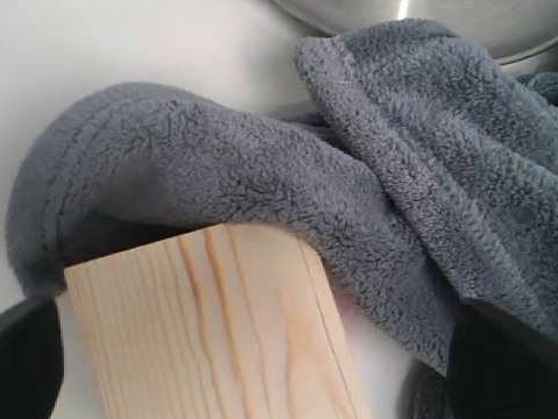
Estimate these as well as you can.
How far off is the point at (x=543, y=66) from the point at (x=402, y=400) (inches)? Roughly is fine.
7 inches
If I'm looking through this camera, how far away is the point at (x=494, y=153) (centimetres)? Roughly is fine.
21 centimetres
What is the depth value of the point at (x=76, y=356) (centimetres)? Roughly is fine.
24 centimetres
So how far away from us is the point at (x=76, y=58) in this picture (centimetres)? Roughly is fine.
26 centimetres
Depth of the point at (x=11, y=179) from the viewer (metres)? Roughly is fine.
0.24 metres
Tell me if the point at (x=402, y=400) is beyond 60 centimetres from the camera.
no
